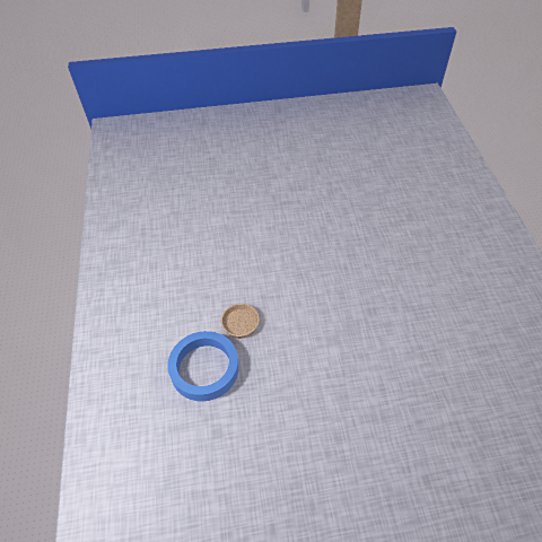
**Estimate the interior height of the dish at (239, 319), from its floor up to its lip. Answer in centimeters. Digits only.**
0.9

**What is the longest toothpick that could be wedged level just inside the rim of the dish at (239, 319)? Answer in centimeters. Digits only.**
5.5

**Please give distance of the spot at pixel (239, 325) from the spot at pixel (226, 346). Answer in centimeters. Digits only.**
5.4

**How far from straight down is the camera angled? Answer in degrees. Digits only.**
37

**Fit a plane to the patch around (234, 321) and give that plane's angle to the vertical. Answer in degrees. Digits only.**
90

